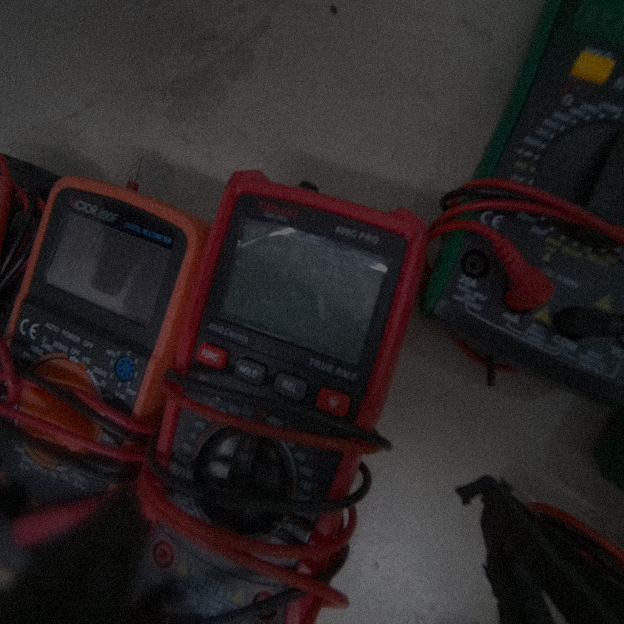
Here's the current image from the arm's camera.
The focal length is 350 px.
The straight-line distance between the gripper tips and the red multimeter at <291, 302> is 6.5 centimeters.
